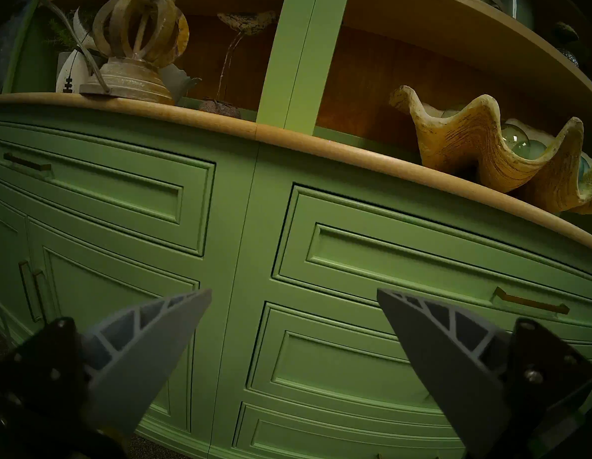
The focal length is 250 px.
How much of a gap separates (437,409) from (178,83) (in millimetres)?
846

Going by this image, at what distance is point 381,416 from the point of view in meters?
0.405

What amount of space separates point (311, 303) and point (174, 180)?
10.03 inches

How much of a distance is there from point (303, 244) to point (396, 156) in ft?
1.575

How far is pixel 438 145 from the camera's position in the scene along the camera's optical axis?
0.438 metres

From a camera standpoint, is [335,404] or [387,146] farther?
[387,146]

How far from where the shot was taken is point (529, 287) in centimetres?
30.2

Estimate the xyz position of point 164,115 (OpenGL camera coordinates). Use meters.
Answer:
(-0.156, 0.135, -0.269)

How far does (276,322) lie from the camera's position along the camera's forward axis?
1.195 ft

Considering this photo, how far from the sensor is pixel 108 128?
0.303 m

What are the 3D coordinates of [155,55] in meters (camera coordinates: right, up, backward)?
(-0.195, 0.241, -0.290)

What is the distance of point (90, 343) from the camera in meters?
0.055

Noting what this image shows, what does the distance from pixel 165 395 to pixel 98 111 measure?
1.799 feet

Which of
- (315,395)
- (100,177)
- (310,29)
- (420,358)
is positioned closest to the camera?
(420,358)

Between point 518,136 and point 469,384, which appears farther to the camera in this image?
point 518,136

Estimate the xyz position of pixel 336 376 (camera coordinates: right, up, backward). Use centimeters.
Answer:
(6.7, -24.6, -38.9)

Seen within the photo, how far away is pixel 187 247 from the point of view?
1.129 ft

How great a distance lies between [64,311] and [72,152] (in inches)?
14.15

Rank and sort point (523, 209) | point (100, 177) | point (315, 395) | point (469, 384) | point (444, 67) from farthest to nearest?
point (444, 67)
point (315, 395)
point (100, 177)
point (523, 209)
point (469, 384)

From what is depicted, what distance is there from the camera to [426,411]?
393 millimetres

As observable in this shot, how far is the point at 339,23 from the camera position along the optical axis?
0.347 metres

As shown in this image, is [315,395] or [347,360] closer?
[347,360]

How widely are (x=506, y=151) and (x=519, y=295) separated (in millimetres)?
222
